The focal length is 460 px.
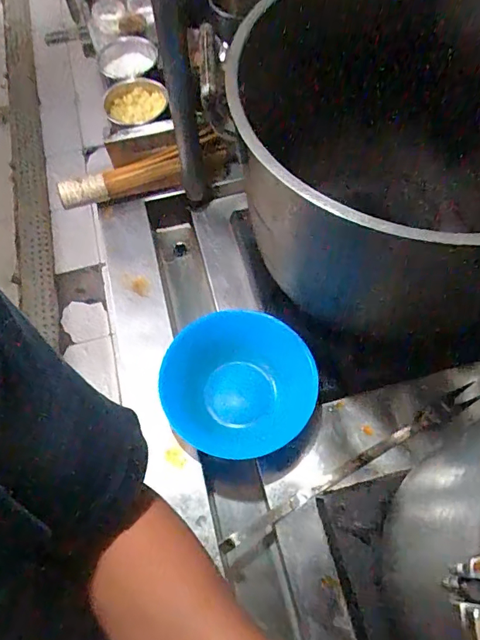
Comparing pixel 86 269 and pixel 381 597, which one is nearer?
pixel 381 597

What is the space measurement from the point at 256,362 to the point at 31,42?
1942mm

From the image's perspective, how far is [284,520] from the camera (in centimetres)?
62.0

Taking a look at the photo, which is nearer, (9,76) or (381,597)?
(381,597)

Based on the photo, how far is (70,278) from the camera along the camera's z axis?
1584 mm

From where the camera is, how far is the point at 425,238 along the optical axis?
1.257 ft

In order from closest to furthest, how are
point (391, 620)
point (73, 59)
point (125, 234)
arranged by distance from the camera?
point (391, 620), point (125, 234), point (73, 59)

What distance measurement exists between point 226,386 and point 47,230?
4.217 ft

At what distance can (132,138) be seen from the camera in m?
0.749

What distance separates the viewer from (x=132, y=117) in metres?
0.827

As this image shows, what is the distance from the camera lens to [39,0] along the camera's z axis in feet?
6.218

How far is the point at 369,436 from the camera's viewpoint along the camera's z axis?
66.6 centimetres

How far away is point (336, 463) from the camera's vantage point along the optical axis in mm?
649

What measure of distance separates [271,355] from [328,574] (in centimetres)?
29.4

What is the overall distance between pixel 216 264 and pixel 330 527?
471 mm

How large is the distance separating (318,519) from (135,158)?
632mm

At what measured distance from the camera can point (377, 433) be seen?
0.669m

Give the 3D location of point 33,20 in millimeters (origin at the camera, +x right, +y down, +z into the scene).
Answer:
(-865, -1254, 1914)

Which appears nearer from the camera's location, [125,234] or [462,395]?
[462,395]

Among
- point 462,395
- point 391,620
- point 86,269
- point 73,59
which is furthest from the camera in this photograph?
point 73,59

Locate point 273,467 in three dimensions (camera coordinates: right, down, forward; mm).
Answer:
(48, 214, 663)

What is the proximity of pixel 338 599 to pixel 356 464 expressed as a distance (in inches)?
6.63

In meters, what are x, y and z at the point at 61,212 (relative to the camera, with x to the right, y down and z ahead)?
(-0.628, -0.380, 1.613)
